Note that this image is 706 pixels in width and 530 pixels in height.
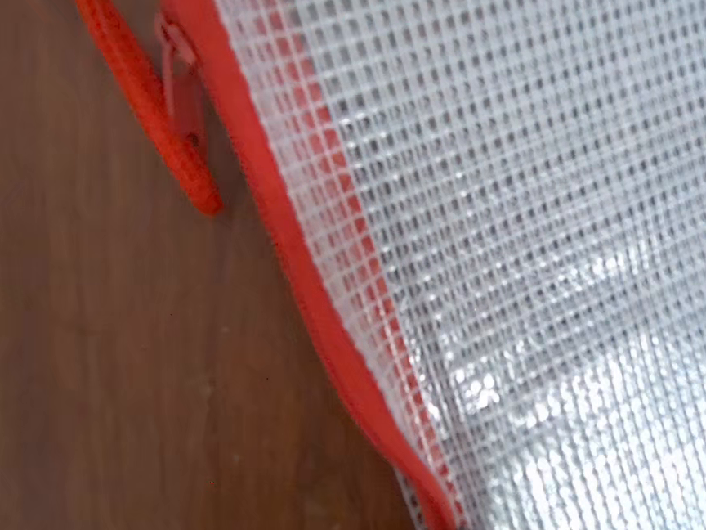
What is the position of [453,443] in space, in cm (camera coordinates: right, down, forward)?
(1.9, 3.0, 9.7)

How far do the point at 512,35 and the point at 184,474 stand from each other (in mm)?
88

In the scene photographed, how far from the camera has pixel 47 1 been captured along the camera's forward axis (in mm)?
93

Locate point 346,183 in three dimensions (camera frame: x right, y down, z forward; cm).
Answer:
(0.0, -1.3, 9.2)

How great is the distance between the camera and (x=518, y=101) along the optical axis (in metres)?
0.09

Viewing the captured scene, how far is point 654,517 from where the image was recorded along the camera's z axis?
10.0 centimetres

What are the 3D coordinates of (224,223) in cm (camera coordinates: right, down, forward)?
(-2.0, -0.7, 9.6)

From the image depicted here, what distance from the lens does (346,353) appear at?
9.4 cm

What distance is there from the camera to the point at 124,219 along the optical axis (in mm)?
96

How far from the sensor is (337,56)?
0.295ft

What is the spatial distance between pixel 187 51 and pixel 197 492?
6.7 centimetres

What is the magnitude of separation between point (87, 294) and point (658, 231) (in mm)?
98

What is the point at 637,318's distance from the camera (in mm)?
95

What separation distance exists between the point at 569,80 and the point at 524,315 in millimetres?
40

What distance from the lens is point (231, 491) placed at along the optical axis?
101 millimetres

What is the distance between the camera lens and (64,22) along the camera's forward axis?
93mm
